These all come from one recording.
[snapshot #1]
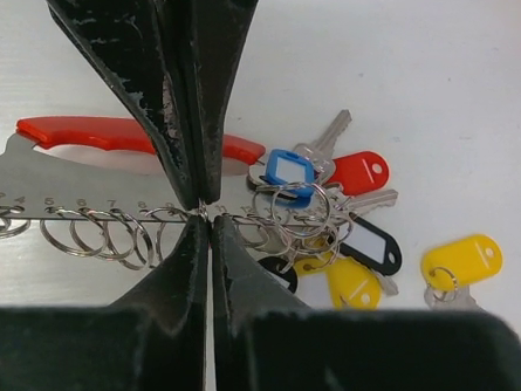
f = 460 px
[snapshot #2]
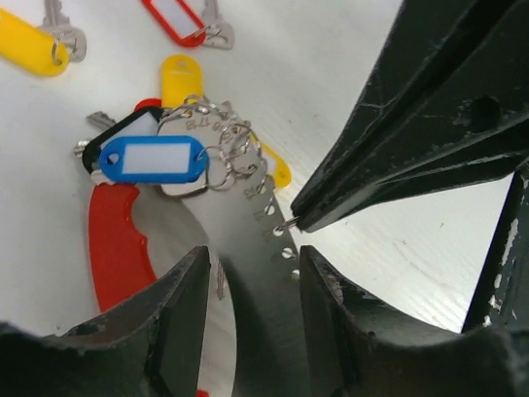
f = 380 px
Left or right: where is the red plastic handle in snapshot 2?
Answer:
left
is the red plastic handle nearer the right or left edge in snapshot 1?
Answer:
left
